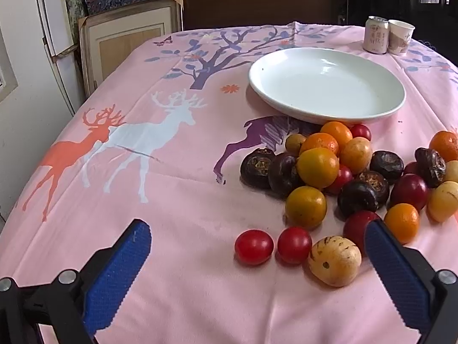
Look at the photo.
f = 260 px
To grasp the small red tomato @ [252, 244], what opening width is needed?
approximately 0.031 meters

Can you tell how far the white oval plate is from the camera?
approximately 0.435 meters

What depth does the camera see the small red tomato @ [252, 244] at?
approximately 0.194 meters

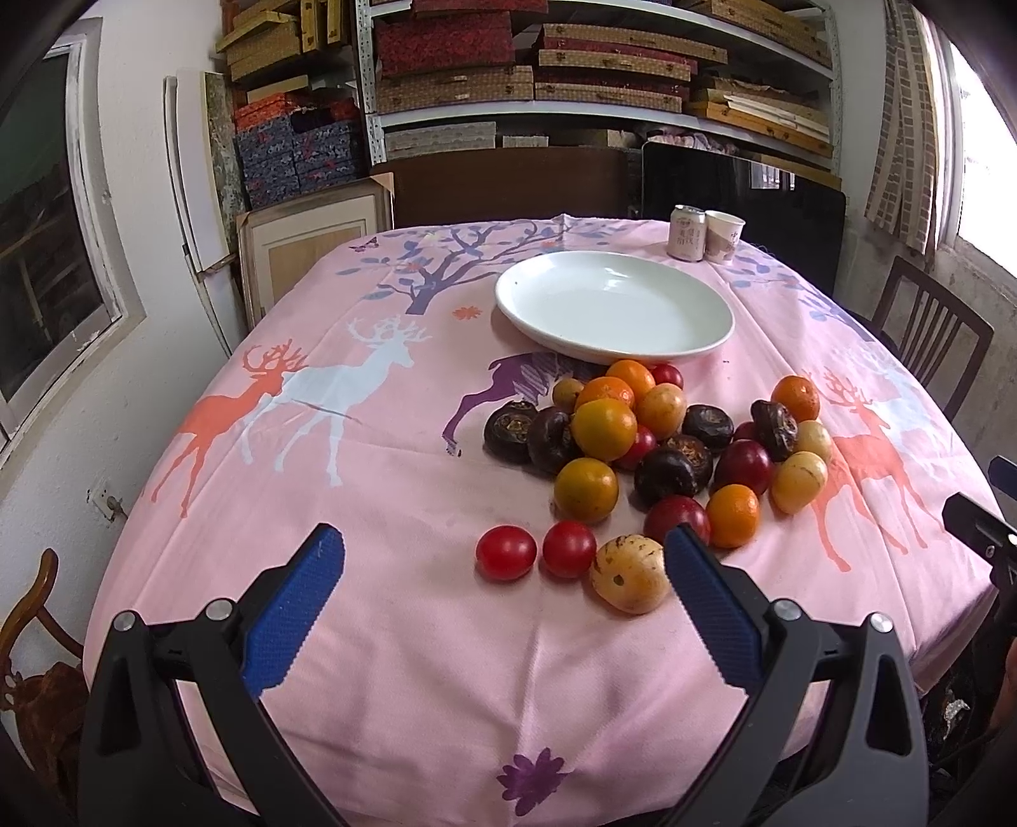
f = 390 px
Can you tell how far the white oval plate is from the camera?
approximately 0.419 meters

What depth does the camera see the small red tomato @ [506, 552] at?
approximately 0.187 meters

